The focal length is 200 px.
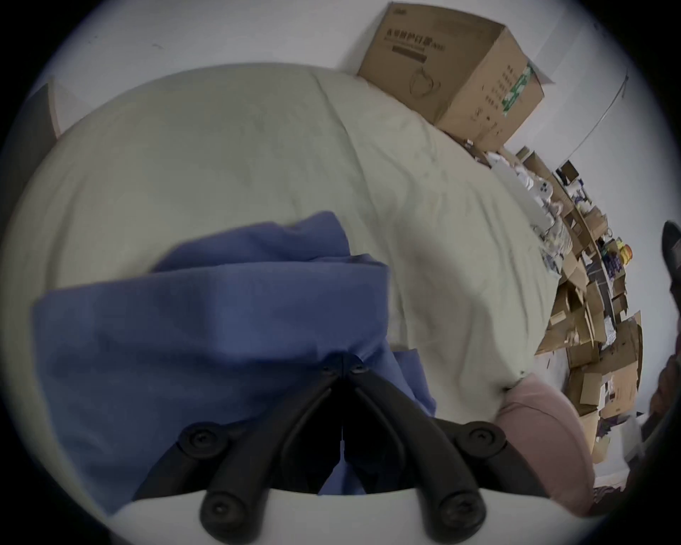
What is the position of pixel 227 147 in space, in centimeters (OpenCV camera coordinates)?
(-11.9, -13.2, 16.3)

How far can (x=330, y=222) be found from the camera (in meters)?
0.150

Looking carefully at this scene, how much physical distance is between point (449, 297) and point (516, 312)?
5.74 inches

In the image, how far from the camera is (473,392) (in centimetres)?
13.7

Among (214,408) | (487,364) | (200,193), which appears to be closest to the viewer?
(214,408)

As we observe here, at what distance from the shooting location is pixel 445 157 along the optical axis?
342 millimetres

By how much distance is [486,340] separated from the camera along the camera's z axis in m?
0.163

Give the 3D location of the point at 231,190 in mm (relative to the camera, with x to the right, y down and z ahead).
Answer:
(-89, -68, 141)

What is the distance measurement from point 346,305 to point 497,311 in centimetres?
18.8

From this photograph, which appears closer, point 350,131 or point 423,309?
point 423,309

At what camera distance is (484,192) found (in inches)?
13.20

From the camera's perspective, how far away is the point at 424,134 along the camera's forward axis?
374mm

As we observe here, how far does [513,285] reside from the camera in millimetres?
220

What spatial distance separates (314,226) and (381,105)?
1.597 ft

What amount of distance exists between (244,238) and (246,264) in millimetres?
25

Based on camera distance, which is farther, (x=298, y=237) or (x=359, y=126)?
(x=359, y=126)

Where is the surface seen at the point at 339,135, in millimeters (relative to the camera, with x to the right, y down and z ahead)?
(-2, -187, 232)

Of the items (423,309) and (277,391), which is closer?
(277,391)

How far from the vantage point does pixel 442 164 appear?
31.0 cm

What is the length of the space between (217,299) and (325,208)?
107 mm

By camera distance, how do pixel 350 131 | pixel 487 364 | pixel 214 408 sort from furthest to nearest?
1. pixel 350 131
2. pixel 487 364
3. pixel 214 408

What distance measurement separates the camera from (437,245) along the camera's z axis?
188 millimetres

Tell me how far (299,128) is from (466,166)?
0.394 metres
